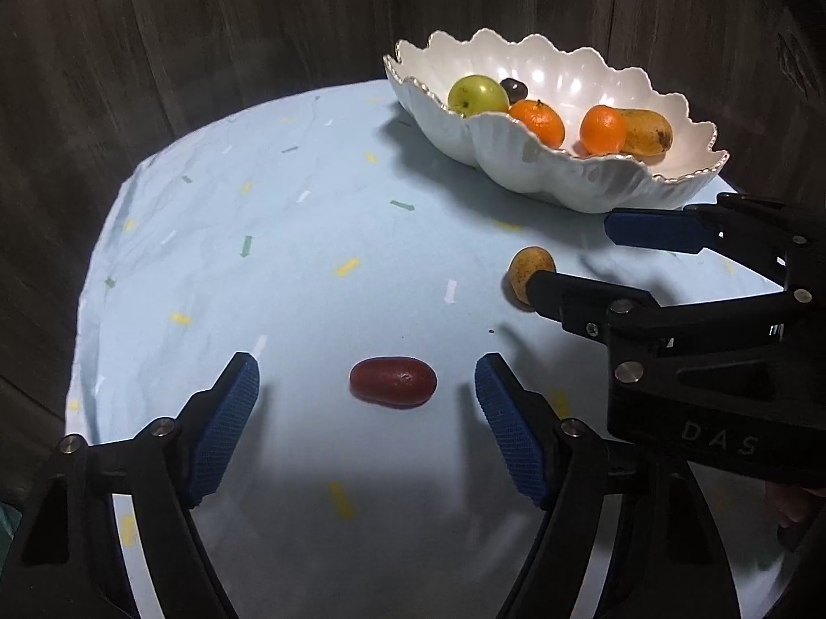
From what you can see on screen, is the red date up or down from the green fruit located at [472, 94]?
down
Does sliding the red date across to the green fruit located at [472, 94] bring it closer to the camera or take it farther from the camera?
farther
